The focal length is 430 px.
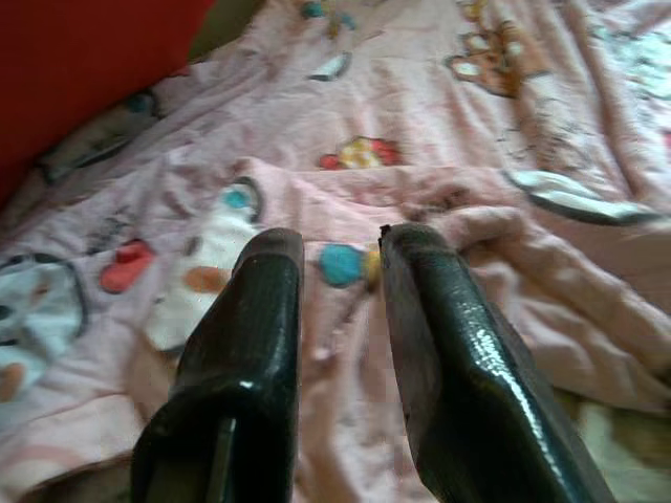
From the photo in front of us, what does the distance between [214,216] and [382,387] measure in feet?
0.69

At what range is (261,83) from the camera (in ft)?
2.08

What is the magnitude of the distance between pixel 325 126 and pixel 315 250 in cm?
25.7

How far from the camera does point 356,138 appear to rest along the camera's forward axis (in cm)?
55.4

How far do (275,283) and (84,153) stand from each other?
25.08 inches

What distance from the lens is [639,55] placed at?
2.232ft

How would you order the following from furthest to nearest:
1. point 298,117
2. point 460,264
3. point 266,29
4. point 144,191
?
1. point 266,29
2. point 298,117
3. point 144,191
4. point 460,264

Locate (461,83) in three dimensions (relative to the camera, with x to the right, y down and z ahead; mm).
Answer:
(203, -257, 653)

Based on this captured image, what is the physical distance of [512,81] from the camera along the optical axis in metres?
0.63

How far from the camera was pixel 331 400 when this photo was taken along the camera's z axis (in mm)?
309

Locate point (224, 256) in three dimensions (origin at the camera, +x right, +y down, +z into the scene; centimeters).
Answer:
(-9.2, 0.8, 35.4)

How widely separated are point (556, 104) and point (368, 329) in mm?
438

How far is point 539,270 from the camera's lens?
0.35 m

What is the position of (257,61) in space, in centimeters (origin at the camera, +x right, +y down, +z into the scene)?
(-12.0, -29.6, 66.5)

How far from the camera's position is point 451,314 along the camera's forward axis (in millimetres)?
61

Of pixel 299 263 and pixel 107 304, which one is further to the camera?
pixel 107 304

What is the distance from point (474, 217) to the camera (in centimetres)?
33.7

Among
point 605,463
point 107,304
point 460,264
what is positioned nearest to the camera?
point 460,264

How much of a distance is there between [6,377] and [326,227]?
0.31 meters

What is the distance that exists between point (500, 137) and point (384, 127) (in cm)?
15.8

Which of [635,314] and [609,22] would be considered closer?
[635,314]

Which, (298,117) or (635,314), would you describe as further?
(298,117)

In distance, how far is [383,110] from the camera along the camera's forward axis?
589 millimetres
